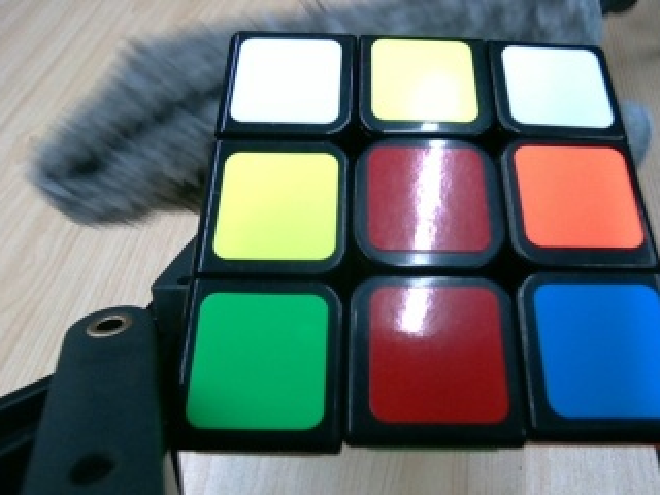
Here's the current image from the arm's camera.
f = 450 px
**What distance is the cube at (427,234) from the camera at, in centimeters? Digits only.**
7.2

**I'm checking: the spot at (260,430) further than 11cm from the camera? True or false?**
False.

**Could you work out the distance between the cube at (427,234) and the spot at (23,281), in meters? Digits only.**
0.264

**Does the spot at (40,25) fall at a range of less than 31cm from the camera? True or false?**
False.

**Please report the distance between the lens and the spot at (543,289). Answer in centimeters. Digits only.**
6.8

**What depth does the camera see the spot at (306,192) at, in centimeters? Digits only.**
7.7

